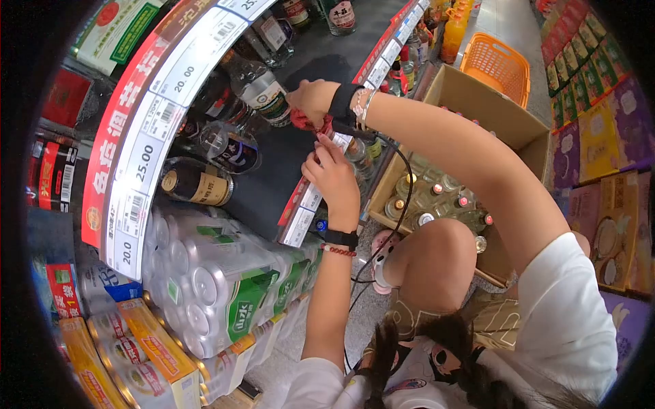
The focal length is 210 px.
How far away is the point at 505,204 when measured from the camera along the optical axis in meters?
0.15

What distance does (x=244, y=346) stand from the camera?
0.33 metres

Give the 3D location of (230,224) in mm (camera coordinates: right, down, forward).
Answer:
(-238, 29, 380)

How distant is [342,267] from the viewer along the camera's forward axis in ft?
1.14

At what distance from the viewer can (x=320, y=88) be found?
0.813ft

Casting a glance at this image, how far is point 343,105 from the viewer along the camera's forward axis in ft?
0.75

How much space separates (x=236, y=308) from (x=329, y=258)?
176 millimetres

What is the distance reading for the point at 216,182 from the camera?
14.23 inches

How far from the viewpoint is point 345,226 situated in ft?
1.16

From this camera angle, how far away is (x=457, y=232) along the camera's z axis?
0.31 metres

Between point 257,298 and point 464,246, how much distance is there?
1.173 ft

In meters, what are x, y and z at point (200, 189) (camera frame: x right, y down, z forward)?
(-0.278, -0.041, 0.327)

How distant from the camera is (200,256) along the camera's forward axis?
231 millimetres

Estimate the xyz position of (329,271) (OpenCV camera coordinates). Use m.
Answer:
(-0.030, 0.103, 0.343)
